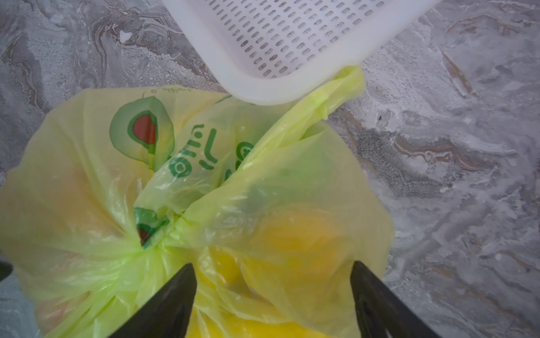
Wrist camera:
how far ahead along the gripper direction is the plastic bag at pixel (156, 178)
3.0 cm.
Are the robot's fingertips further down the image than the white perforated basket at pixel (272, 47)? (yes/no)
Yes.
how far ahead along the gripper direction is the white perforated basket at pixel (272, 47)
19.3 cm.
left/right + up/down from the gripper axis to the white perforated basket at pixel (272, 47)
0.5 cm to the right, 10.2 cm up.
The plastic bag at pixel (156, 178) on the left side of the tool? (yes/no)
Yes.
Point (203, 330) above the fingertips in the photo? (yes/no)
No.
